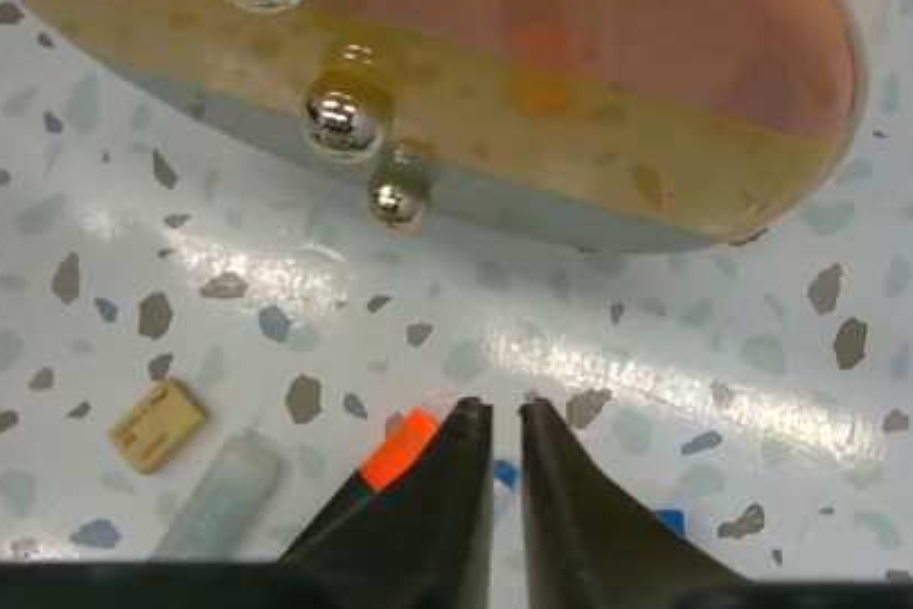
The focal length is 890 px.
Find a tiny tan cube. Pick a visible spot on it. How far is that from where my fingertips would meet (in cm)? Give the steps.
Where the fingertips would meet: pixel (503, 418), depth ≈ 14.9 cm
Tiny tan cube: pixel (170, 416), depth ≈ 33.8 cm
Ahead = object depth − fingertip depth = 33.8 − 14.9 = 18.9 cm
Right of the fingertips ≈ -12.9 cm
Down from the fingertips ≈ 2.2 cm
Total distance = √(ahead² + right² + down²) = √(18.9² + (-12.9)² + 2.2²) = 23.0 cm
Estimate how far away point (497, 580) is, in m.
0.34
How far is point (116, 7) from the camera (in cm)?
22.2
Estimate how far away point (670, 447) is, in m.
0.34
